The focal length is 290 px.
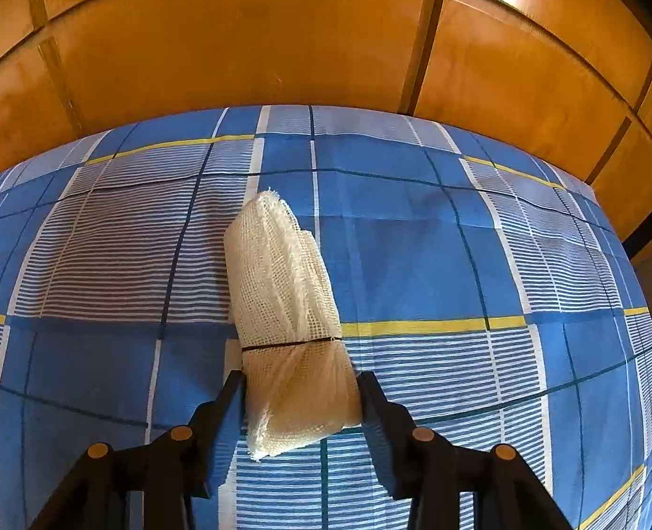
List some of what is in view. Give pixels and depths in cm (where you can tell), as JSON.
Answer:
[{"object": "thin dark band", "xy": [290, 344]}, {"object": "bedspread", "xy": [449, 255], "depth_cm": 16.5}]

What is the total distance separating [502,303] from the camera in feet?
0.497

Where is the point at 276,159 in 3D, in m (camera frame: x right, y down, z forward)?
(-0.033, -0.076, 0.195)

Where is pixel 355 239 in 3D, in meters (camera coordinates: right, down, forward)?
(0.017, -0.015, 0.162)

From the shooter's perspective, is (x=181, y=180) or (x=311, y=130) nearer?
(x=181, y=180)

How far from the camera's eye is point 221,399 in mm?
84

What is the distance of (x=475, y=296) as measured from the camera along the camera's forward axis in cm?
15.2

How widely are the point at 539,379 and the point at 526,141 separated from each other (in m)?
0.325

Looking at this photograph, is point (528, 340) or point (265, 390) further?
point (528, 340)

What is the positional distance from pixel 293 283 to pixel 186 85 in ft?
0.852

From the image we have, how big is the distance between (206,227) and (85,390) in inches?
4.48

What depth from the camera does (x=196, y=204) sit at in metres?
0.166

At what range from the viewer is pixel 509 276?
163 millimetres

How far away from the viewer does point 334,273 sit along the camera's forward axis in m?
0.148

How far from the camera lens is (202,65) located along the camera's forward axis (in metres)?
0.218

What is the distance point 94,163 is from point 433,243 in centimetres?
28.1

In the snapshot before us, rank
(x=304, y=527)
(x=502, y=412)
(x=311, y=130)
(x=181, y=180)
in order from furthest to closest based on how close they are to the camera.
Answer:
1. (x=311, y=130)
2. (x=181, y=180)
3. (x=502, y=412)
4. (x=304, y=527)

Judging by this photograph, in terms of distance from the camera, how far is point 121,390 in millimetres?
103
